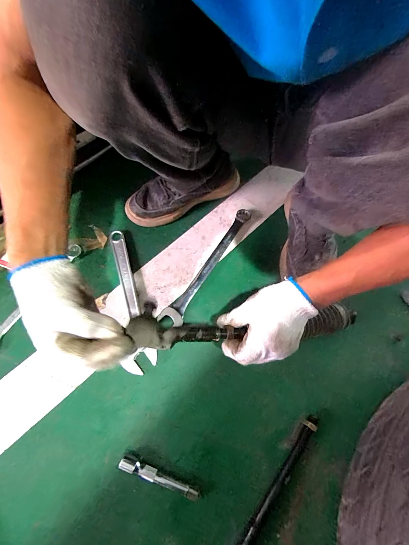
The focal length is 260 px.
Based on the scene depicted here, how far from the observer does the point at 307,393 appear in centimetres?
43.5

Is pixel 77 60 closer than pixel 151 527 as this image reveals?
Yes

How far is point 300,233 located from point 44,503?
59.4cm

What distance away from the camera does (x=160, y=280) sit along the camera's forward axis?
1.704 ft

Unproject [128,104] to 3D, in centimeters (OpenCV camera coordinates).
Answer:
(-5.6, -12.5, 18.9)

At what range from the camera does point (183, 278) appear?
523mm

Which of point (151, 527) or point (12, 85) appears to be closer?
point (12, 85)

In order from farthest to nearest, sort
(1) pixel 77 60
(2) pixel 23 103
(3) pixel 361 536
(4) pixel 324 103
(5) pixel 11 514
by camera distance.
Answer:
1. (5) pixel 11 514
2. (3) pixel 361 536
3. (2) pixel 23 103
4. (4) pixel 324 103
5. (1) pixel 77 60

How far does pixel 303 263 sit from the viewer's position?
483 mm

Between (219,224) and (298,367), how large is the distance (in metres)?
0.330

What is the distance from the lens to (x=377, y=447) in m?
0.339

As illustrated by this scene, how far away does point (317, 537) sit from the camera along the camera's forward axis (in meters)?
0.361

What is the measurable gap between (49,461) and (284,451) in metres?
0.363

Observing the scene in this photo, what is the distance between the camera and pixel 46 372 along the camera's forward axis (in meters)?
0.441

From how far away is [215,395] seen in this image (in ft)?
1.455

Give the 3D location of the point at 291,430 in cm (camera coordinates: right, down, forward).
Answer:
(14.1, 25.6, 41.3)

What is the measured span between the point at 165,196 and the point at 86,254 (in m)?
0.203

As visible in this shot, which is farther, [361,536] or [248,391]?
[248,391]

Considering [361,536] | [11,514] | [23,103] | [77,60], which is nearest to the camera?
[77,60]

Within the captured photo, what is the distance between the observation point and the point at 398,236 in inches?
10.81

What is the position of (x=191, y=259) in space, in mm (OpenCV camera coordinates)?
(-27, -27, 541)

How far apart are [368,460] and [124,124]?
1.592 feet

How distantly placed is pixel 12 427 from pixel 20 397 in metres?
0.043
